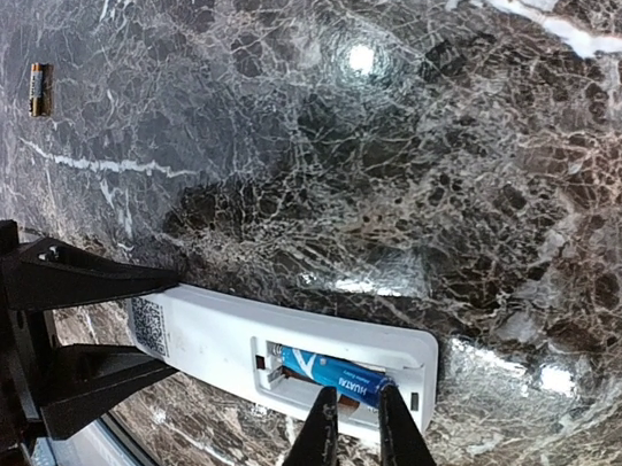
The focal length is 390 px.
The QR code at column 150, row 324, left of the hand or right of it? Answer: Left
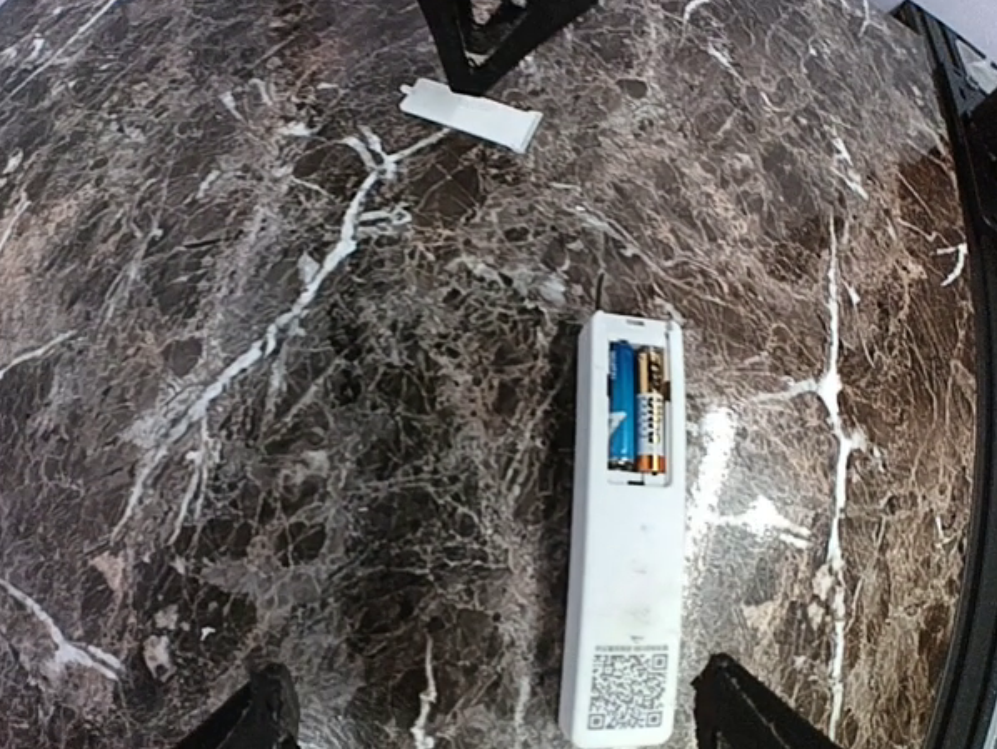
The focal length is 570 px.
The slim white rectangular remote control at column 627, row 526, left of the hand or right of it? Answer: Right
